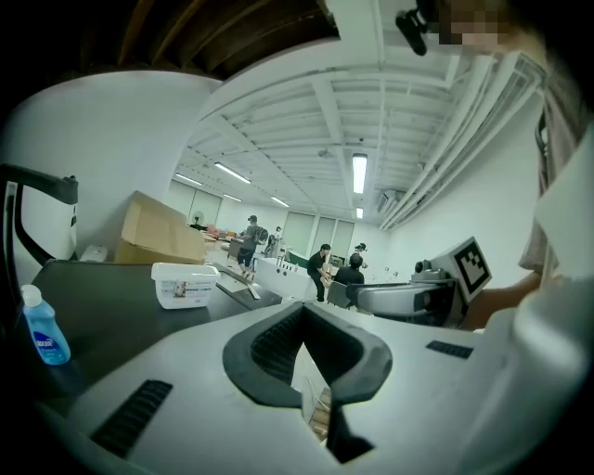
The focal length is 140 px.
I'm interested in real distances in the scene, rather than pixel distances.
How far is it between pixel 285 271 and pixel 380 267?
126.31 inches

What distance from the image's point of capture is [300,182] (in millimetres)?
3789

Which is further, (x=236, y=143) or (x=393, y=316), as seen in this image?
(x=236, y=143)

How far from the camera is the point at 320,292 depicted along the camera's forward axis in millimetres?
2982

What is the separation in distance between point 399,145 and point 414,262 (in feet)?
7.11

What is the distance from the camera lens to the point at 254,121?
1.73 metres

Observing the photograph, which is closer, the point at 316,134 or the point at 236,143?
the point at 316,134

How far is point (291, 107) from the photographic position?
1.38 m

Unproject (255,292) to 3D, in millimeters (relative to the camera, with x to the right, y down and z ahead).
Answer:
(-362, 470, 1086)

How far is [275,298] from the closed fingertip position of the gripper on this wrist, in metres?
1.10

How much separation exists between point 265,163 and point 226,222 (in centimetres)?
301.4

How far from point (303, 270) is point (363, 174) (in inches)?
93.86

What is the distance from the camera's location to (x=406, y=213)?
3.07 meters

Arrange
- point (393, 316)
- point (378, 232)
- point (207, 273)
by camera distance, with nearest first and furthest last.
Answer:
1. point (393, 316)
2. point (207, 273)
3. point (378, 232)

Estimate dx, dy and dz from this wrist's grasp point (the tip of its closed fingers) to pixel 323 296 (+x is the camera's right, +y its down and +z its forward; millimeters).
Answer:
(530, 1302, 2862)

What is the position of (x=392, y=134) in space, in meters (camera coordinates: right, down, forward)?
(1.157, -1.278, 1.329)

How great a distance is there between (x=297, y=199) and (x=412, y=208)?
3304mm

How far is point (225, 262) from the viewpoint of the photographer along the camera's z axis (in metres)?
4.08

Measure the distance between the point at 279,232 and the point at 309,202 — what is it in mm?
1405

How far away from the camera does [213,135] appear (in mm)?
2204

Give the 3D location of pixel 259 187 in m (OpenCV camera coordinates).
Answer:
(-1.321, -1.599, 4.400)

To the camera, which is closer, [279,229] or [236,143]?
[236,143]

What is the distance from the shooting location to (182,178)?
3.79 metres

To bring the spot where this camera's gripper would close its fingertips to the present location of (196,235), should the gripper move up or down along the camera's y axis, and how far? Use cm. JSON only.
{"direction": "up", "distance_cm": 6.0}

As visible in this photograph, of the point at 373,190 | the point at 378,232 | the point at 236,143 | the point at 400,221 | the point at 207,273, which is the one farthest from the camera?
the point at 378,232

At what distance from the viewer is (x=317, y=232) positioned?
4616 millimetres

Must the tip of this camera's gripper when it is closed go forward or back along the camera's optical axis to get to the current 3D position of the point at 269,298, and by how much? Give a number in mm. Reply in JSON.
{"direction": "forward", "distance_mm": 948}
